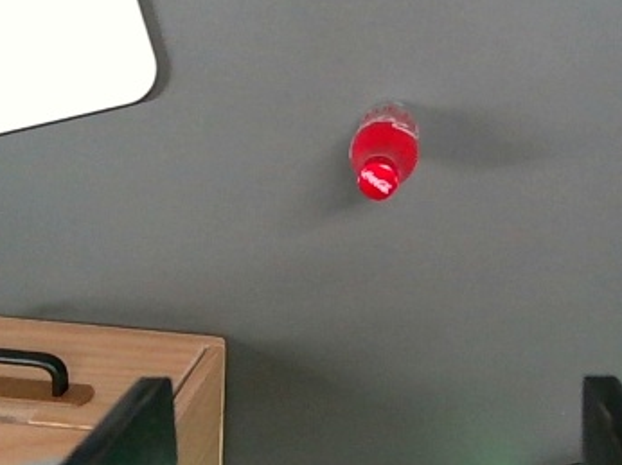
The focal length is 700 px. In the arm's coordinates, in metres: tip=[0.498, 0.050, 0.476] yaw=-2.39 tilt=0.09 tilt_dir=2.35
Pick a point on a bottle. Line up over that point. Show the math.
Bottle: pixel (383, 146)
Where the gripper would land: (403, 97)
Error right in the picture ~ -0.013 m
Error up in the picture ~ -0.018 m
Picture right, in the arm's axes = (cos(yaw), sin(yaw)) = (cos(-2.39), sin(-2.39)) = (-0.731, -0.683)
Picture up, in the arm's axes = (-sin(yaw), cos(yaw)) = (0.683, -0.731)
Move = error right * picture right + error up * picture up = -0.013 * (-0.731, -0.683) + (-0.018) * (0.683, -0.731) = (-0.003, 0.022) m
New position = tip + move = (0.498, 0.050) + (-0.003, 0.022) = (0.495, 0.072) m
Length of the move = sqrt((-0.003)**2 + 0.022**2) = 0.022 m
Lined up to begin with (within 0.02 m)? 0.022 >= 0.02, so no
